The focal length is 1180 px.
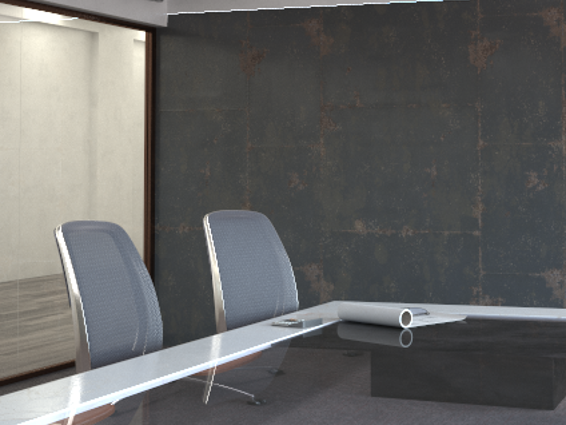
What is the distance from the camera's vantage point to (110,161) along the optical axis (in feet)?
28.8

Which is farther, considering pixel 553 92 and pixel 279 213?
pixel 279 213

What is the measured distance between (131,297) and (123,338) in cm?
16

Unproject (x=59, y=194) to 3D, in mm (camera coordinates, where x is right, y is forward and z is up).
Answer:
(-1497, 8239, 132)

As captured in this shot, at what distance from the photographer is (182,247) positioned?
9.22 m

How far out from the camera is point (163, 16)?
9.16 meters

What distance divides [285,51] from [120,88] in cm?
124

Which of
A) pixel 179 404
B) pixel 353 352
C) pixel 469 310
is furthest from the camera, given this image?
pixel 469 310

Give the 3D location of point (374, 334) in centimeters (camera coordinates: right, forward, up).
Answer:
(33, 434, -44)

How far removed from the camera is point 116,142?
8.86 metres

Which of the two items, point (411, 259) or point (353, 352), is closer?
point (353, 352)

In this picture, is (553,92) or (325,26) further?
(325,26)

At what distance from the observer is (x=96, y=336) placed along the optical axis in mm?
4179

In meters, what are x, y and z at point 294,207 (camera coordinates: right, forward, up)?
(0.09, 8.81, 0.04)

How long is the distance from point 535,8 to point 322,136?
1830 millimetres

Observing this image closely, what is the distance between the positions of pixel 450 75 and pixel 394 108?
0.48 metres

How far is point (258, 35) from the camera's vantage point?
889 cm

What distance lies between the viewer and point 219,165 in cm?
907

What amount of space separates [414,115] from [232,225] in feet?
11.3

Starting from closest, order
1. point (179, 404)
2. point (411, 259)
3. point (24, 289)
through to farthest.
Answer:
point (179, 404), point (24, 289), point (411, 259)

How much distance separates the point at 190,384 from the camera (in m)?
3.43

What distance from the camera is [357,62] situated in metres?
8.56

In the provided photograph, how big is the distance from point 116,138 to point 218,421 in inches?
241
